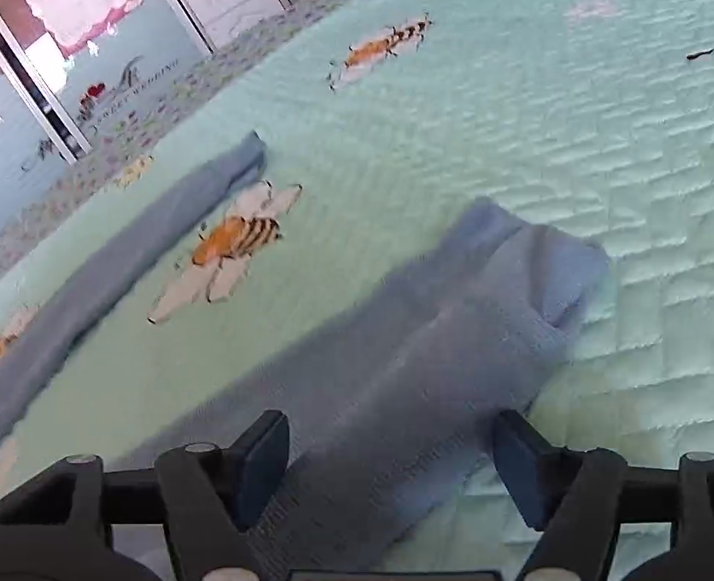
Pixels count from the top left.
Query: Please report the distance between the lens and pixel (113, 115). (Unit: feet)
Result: 7 ft
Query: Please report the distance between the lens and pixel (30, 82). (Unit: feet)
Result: 6 ft
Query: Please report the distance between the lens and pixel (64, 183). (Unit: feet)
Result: 4 ft
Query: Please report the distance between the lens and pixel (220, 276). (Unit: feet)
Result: 1 ft
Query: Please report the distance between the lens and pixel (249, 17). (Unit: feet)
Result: 7 ft
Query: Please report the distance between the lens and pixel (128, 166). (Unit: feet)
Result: 3 ft
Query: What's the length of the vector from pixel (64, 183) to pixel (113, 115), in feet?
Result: 4 ft
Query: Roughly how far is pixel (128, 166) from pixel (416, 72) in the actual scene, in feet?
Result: 2 ft
